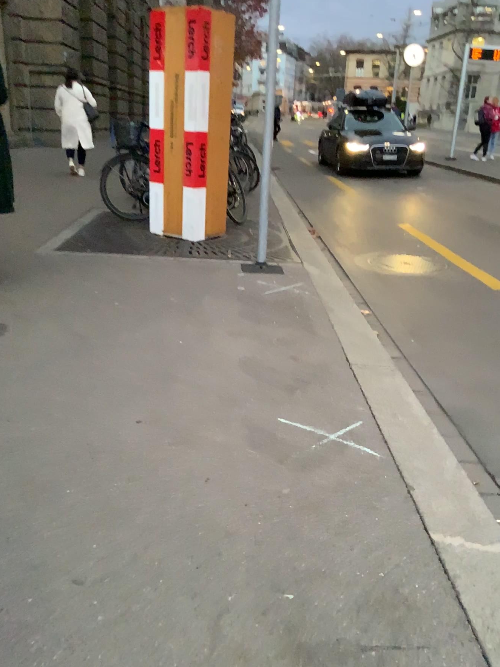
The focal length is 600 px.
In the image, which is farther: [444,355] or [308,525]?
[444,355]

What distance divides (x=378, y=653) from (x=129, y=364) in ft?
6.00

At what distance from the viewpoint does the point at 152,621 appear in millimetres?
1483

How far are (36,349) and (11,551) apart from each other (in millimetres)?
1494

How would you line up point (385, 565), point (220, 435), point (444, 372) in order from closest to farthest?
point (385, 565)
point (220, 435)
point (444, 372)

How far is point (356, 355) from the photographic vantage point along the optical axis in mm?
3229

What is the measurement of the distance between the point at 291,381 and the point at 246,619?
145cm

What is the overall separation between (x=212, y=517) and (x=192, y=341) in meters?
1.49

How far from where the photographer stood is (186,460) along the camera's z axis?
7.12ft

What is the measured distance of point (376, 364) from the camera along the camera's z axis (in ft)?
10.3

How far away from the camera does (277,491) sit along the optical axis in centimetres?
203

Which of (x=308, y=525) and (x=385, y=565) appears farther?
(x=308, y=525)

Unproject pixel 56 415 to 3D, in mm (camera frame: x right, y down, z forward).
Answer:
(-776, 327, 2406)

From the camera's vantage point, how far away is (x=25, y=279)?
163 inches

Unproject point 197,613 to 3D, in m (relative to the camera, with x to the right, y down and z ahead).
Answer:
(-0.13, 0.70, 1.52)

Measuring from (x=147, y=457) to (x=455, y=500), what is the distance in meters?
1.08

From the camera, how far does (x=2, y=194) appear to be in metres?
3.81

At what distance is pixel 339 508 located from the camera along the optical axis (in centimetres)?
195

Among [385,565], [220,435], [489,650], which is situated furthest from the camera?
[220,435]

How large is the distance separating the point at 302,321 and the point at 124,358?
48.0 inches

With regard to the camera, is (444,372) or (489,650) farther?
(444,372)

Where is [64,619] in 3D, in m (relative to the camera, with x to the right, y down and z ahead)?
(-0.45, 0.70, 1.47)

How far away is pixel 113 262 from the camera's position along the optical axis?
4735 millimetres
